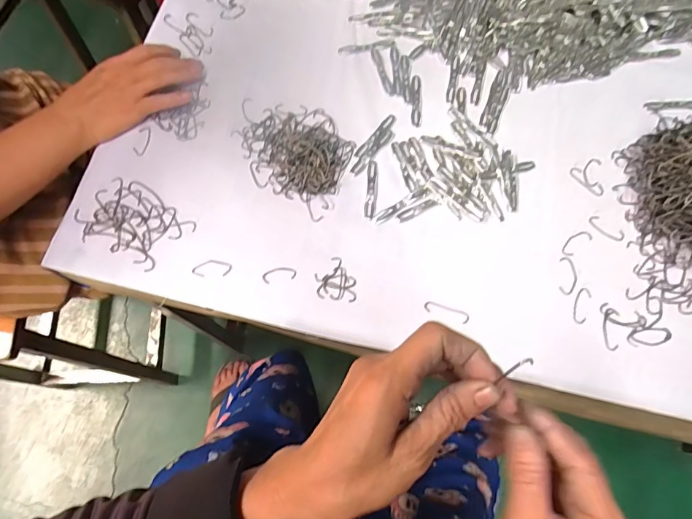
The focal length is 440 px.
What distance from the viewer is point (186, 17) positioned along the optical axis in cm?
54.5

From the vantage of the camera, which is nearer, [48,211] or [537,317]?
[537,317]

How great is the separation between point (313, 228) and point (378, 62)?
0.225 metres

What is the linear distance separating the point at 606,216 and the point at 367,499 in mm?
396

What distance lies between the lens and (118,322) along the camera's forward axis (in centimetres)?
119.6

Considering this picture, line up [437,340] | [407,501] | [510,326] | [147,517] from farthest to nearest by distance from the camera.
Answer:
[407,501] > [510,326] > [147,517] > [437,340]

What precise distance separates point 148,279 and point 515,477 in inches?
14.22

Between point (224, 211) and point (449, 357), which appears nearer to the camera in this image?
point (449, 357)

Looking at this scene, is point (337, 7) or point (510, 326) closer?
point (510, 326)

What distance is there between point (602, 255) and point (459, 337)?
31.1 cm

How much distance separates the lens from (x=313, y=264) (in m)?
0.443

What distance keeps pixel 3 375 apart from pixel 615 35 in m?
1.248

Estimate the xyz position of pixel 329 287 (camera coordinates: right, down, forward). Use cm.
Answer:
(-1.6, 2.8, 43.6)

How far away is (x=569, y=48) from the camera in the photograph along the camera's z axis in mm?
525

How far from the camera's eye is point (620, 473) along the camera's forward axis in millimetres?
1089

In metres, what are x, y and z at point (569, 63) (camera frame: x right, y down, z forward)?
(0.260, -0.229, 0.523)

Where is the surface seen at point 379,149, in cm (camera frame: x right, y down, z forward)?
(3.7, -12.1, 48.8)

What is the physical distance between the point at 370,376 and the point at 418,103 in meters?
0.382

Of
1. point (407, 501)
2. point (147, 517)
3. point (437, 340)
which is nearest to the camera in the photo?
point (437, 340)

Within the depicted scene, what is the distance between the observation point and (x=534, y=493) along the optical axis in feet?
0.782

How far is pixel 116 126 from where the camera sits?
47.8 centimetres

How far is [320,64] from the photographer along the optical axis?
52.6 centimetres

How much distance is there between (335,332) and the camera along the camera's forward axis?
0.424 metres
